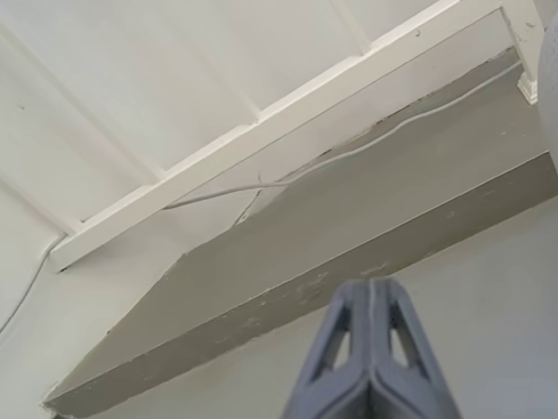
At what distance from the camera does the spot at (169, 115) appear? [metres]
Roughly 1.022 metres.
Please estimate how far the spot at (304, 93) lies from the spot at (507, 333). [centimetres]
approx 43.4 centimetres
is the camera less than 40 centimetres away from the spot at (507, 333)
No.
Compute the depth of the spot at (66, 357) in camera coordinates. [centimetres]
The depth is 105.3 centimetres.
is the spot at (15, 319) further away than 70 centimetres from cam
Yes.
